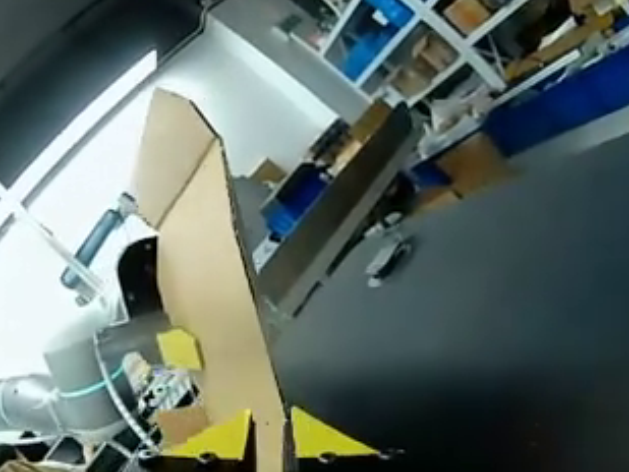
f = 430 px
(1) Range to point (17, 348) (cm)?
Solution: 277.6
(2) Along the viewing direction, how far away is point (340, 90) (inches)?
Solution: 145.9
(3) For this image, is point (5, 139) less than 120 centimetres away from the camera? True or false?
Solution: false
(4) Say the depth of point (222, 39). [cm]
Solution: 374.8
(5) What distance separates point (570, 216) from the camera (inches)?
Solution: 13.6
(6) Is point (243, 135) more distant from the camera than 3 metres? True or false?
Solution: true
